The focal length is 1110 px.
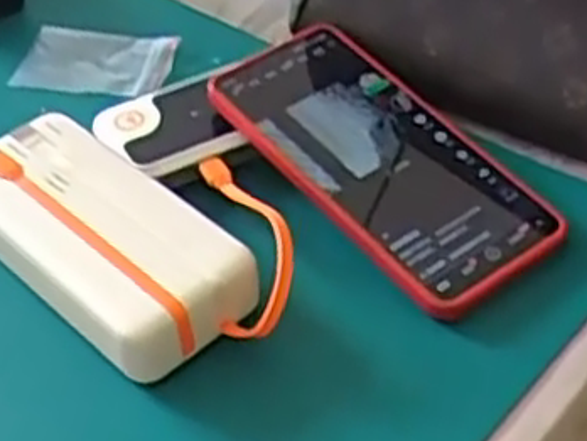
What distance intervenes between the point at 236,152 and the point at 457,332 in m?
0.133

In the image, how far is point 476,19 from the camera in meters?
0.514

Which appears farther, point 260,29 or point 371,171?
point 260,29

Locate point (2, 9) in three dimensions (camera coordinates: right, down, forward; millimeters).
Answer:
(-166, -120, 627)

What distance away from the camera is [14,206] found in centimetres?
46.9

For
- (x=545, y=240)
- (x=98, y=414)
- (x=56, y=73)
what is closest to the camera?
(x=98, y=414)

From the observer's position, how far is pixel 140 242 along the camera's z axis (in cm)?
44.7

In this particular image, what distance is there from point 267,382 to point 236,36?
0.230m

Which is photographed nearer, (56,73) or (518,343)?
(518,343)

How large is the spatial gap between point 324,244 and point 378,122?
6.8cm

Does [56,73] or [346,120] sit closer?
[346,120]

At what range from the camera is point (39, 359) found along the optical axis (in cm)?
44.3

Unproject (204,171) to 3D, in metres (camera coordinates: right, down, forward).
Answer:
(-0.040, -0.022, 0.506)

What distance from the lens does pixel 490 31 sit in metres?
0.512

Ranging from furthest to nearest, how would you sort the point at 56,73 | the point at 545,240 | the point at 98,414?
the point at 56,73 > the point at 545,240 > the point at 98,414

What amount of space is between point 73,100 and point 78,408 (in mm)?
199

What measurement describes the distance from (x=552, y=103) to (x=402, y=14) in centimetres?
8.5

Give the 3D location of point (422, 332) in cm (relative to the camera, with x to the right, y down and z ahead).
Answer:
(5.1, 4.4, 44.8)

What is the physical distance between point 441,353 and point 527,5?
16.8cm

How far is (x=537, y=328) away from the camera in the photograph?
452mm

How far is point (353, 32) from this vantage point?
54.3cm

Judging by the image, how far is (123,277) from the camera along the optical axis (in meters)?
0.434

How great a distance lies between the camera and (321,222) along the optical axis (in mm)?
480
